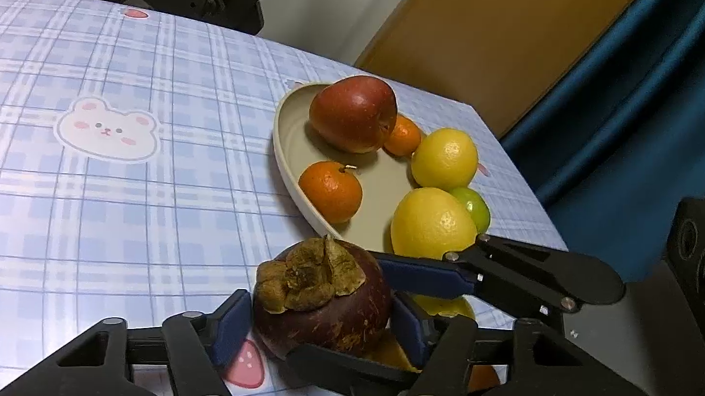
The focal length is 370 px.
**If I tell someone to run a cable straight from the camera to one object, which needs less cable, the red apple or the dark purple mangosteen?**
the dark purple mangosteen

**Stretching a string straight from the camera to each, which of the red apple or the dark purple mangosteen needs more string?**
the red apple

